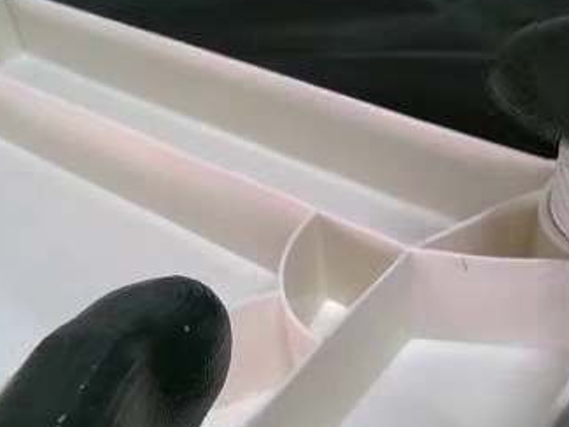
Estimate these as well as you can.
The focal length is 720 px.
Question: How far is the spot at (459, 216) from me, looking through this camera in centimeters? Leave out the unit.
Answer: 21.2

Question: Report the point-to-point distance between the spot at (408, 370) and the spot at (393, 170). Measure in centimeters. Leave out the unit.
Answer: 7.3

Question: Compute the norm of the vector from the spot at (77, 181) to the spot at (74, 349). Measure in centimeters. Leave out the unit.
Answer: 19.8

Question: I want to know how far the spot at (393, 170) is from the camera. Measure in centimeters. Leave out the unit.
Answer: 22.3

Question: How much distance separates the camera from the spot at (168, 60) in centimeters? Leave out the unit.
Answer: 27.8

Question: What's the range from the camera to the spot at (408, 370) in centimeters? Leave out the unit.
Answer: 17.4

